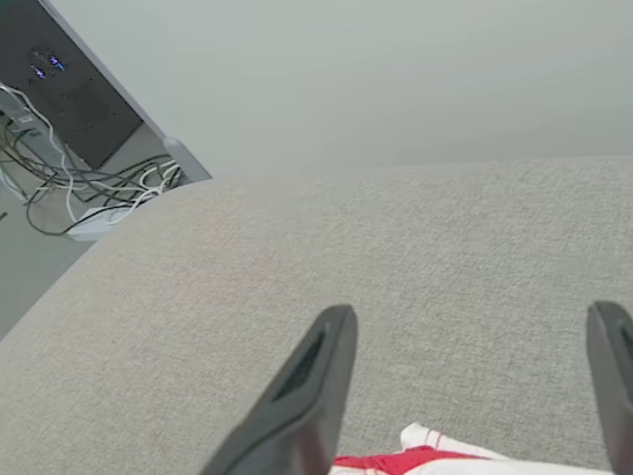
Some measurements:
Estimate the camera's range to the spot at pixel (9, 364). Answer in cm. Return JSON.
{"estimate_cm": 51.3}
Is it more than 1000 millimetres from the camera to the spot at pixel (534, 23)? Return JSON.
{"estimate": false}
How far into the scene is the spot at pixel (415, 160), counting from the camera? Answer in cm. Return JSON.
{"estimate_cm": 75.2}
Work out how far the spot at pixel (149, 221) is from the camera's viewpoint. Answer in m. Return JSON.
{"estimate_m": 0.585}
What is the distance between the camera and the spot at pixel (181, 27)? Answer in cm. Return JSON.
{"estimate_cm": 77.3}
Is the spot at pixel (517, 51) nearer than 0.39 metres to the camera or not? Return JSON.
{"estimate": false}
